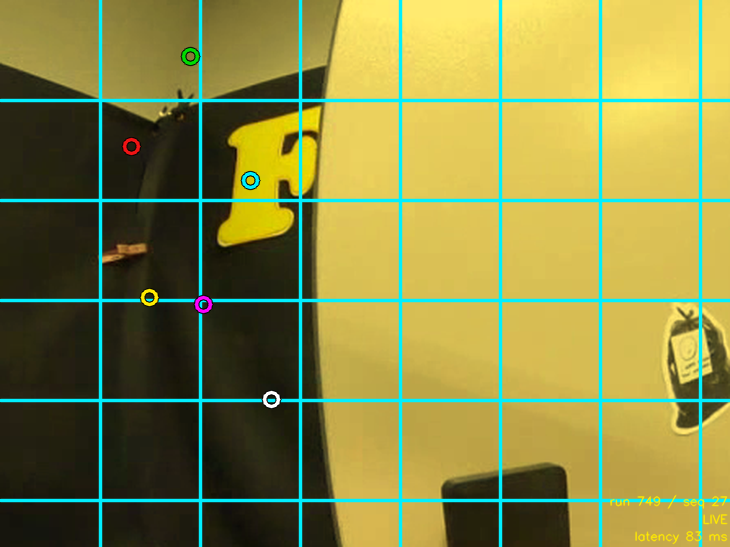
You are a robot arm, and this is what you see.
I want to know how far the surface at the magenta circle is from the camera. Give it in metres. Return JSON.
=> {"estimate_m": 1.021}
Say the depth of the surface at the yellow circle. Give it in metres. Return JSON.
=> {"estimate_m": 1.046}
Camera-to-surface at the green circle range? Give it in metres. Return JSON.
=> {"estimate_m": 1.262}
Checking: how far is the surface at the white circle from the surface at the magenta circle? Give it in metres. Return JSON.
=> {"estimate_m": 0.260}
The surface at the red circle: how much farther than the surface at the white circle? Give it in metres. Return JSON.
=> {"estimate_m": 0.214}
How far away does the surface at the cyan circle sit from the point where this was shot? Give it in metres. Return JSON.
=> {"estimate_m": 1.032}
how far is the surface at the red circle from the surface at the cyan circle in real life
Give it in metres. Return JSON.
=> {"estimate_m": 0.371}
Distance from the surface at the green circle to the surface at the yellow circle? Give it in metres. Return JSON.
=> {"estimate_m": 0.738}
